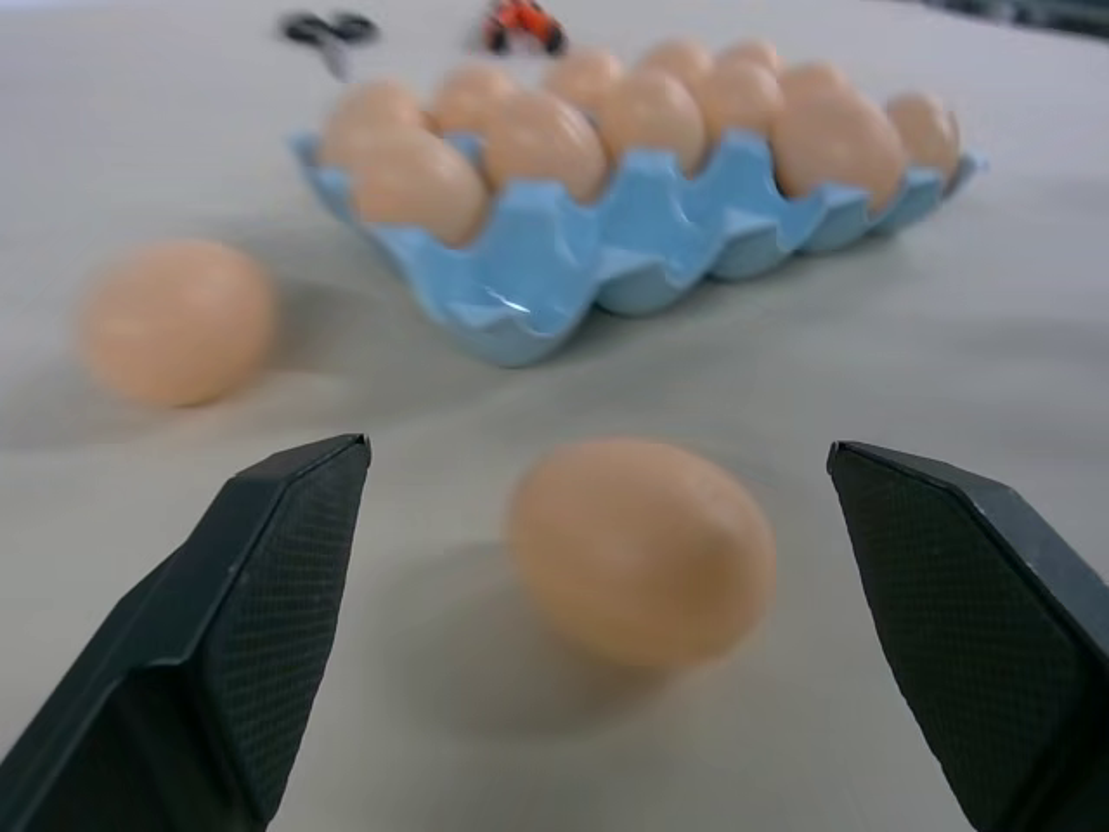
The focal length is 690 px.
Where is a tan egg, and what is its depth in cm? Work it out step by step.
Location: (642, 546)
Endpoints: (512, 553), (773, 553)
Apparent size = 773 - 512 = 261 px
Actual size ≈ 4.8 cm
Depth = focal length * actual size / apparent size = 690 * 4.8 / 261 = 12.7 cm
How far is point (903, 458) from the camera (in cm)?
9.1
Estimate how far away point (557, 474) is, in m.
0.14
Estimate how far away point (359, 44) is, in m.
0.47
